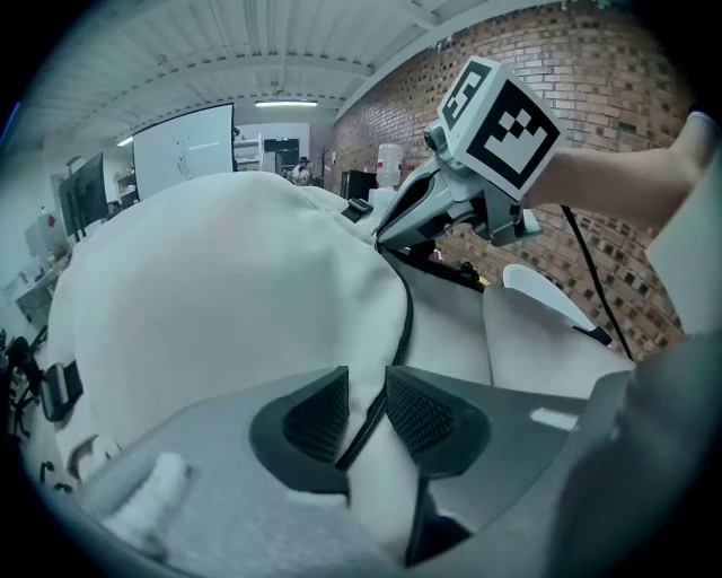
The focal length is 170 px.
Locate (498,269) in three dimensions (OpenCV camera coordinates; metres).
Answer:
(0.890, -0.096, 0.955)

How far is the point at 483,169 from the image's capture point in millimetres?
86

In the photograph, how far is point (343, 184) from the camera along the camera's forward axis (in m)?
2.163

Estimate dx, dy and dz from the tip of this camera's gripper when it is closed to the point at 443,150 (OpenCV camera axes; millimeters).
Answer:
(64, -173, 12)

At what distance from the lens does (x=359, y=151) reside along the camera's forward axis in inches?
95.74

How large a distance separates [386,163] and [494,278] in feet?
4.602

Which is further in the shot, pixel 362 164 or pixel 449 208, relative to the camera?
pixel 362 164

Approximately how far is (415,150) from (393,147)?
0.229 meters

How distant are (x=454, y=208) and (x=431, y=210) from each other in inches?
0.77

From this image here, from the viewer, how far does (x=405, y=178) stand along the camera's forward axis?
63.92 inches

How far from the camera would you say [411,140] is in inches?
54.74

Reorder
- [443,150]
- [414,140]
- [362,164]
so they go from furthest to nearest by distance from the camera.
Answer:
[362,164] > [414,140] > [443,150]

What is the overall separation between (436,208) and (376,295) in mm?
94

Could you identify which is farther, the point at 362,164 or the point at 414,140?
the point at 362,164

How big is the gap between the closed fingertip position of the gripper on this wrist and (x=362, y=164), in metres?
3.051

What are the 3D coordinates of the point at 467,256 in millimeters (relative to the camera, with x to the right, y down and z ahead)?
(787, -205, 1166)

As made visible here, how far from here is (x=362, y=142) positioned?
227.6cm

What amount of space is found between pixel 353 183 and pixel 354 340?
2263mm

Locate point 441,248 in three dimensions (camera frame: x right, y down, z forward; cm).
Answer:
(68.1, -30.5, 139.3)

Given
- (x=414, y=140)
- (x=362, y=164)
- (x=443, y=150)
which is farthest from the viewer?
(x=362, y=164)

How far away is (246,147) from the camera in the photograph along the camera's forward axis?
275.4 cm

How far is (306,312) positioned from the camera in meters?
0.130

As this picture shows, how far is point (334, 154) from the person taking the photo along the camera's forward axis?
3.627 meters

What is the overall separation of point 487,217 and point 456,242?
4.279 feet

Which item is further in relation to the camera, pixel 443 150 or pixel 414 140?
pixel 414 140
